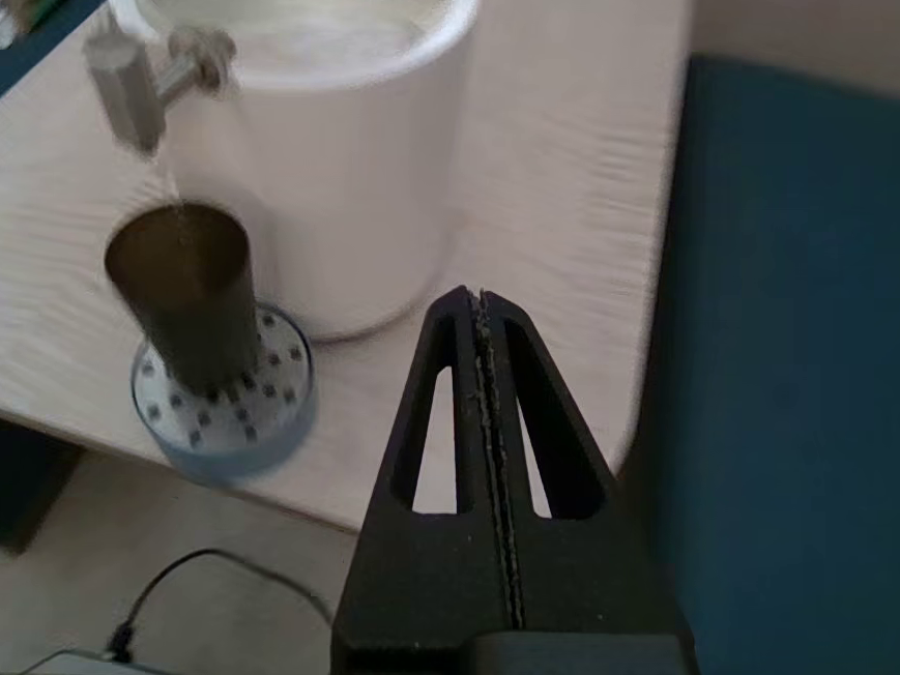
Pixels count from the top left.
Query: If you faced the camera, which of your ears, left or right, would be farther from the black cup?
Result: left
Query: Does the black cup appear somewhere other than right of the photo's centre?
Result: yes
